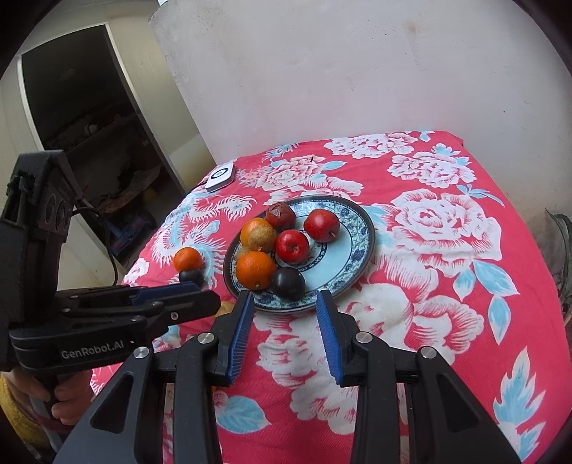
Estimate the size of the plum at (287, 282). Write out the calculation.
Actual size ~ 2.6 cm
Edge pixels: (272, 278), (305, 288)
Size in pixels = sqrt((305 - 272)**2 + (288 - 278)**2) = 34 px
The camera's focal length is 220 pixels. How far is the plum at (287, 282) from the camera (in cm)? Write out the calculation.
Distance = focal length * actual size / size in pixels = 220 * 2.6 / 34 = 16.8 cm
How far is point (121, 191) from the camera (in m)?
2.41
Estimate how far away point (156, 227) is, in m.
1.71
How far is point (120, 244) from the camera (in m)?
1.46
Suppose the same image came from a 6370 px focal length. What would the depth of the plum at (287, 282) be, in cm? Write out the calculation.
Distance = focal length * actual size / size in pixels = 6370 * 2.6 / 34 = 487.1 cm
